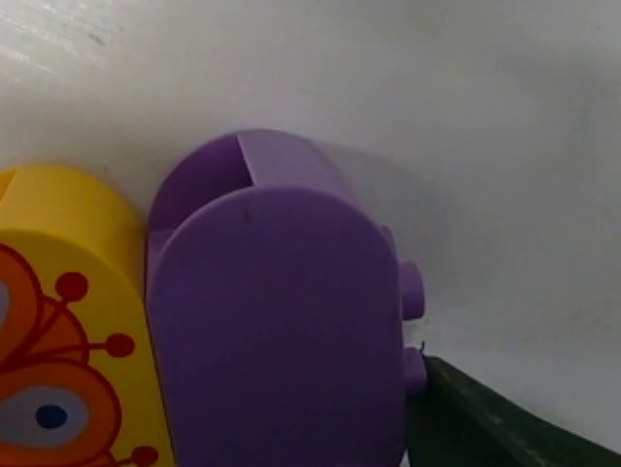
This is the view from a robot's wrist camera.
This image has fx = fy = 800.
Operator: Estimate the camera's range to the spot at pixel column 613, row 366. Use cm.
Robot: 16.9 cm.
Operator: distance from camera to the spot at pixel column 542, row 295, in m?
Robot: 0.161 m.
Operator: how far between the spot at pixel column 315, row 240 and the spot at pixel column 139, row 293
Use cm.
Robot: 2.6 cm.
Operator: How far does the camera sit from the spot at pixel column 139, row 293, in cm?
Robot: 11.1 cm.
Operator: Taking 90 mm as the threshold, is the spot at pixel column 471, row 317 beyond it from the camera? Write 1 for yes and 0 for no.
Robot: 1
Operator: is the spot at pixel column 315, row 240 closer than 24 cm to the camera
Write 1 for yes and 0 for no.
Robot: 1
